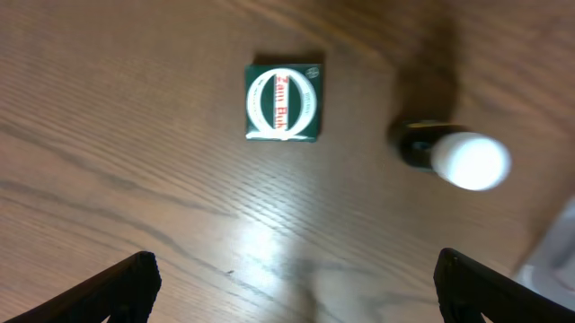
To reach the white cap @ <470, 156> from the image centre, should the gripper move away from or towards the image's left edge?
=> away from
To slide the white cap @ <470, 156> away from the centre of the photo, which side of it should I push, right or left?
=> left
